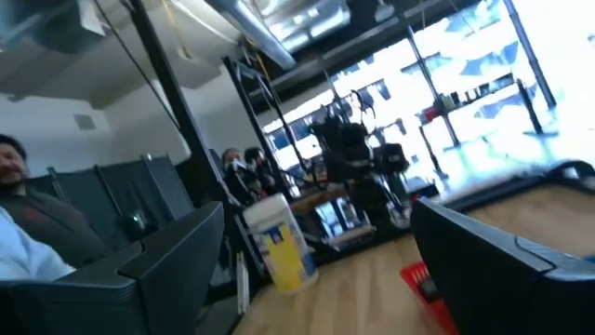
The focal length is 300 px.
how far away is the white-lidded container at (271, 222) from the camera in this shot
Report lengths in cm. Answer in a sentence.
The white-lidded container at (271, 222) has a depth from the camera of 67.1 cm.
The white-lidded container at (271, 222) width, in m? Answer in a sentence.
Measured across, the white-lidded container at (271, 222) comes to 0.101 m.
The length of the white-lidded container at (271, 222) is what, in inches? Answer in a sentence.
Judging from the image, the white-lidded container at (271, 222) is about 8.5 in long.
